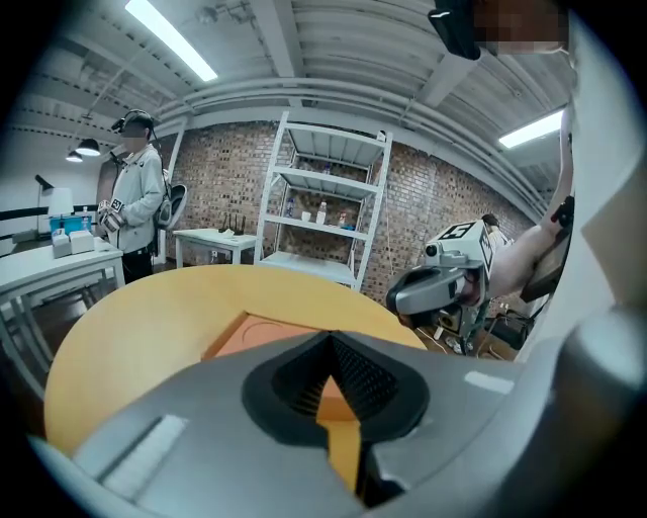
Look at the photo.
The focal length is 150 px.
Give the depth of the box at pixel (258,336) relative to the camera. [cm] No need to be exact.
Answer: The depth is 23 cm.
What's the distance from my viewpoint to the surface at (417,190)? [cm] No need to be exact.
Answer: That's 163 cm.
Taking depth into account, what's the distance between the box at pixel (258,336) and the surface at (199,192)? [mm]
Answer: Approximately 2301 mm.
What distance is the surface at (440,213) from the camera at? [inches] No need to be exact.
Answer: About 66 in.
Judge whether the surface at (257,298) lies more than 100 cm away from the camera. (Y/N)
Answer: N.
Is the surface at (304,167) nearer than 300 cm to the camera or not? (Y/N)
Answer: Y.
